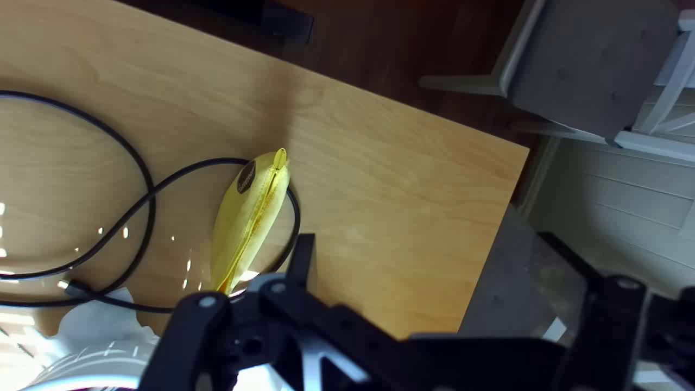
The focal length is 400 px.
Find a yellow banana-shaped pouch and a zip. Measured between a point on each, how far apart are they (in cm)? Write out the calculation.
Yellow banana-shaped pouch: pixel (231, 220), depth ≈ 50.2 cm
Zip: pixel (257, 220), depth ≈ 49.2 cm
Gap across the image ≈ 3.5 cm
Depth gap = 50.2 - 49.2 = 1.0 cm
Distance = √(gap across the image² + depth gap²) = √(3.5² + 1.0²) = 3.6 cm
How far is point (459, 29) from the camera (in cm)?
135.8
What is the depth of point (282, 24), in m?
1.128
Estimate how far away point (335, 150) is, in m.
0.555
